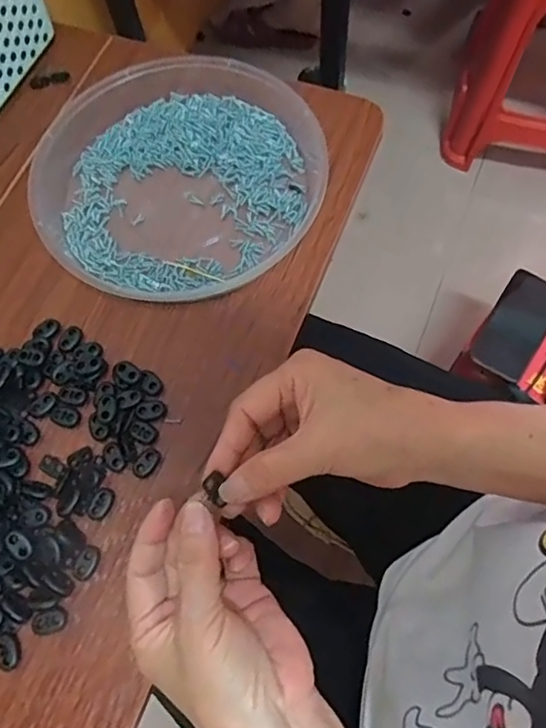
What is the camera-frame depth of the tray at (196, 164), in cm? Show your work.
Edge pixels: (28, 178), (327, 178)
Physical span across the view: about 24.8 cm
Apparent span = 327 - 28 = 299 px
Focal length: about 570 px
Distance = focal length * physical span / apparent span = 570 * 24.8 / 299 = 47.3 cm
